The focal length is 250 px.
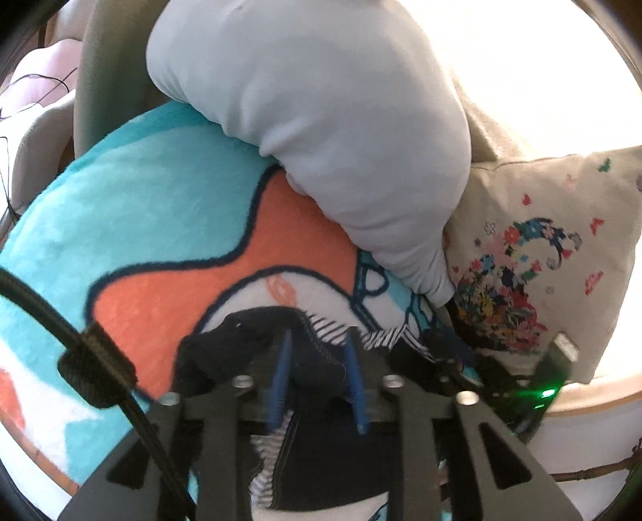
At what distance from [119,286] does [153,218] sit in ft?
0.198

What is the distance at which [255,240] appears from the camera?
0.695 feet

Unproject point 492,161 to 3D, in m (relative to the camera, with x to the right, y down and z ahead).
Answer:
(0.172, -0.107, 0.185)

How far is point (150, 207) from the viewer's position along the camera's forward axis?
0.524 feet

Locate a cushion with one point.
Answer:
[534, 257]

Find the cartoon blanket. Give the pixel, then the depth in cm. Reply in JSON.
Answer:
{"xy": [141, 225], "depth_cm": 15.3}

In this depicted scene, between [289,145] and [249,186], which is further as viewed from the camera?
[249,186]

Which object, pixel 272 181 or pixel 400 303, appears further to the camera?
pixel 400 303

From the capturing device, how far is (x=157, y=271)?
0.156 meters

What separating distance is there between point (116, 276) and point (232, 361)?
0.110 m

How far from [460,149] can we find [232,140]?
0.684 ft

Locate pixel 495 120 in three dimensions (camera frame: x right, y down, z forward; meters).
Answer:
(0.177, -0.150, 0.168)

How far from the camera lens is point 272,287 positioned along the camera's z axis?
21.2 cm

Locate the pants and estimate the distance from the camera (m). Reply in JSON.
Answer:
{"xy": [257, 333], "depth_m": 0.138}

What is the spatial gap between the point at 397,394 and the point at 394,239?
0.164 m

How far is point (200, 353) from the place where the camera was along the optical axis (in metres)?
0.121

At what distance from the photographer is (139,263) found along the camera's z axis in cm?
14.8

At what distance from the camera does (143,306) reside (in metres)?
0.144

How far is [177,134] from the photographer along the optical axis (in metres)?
0.182

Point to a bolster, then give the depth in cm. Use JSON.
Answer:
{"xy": [321, 132], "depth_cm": 14.3}

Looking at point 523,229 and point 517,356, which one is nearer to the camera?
point 523,229
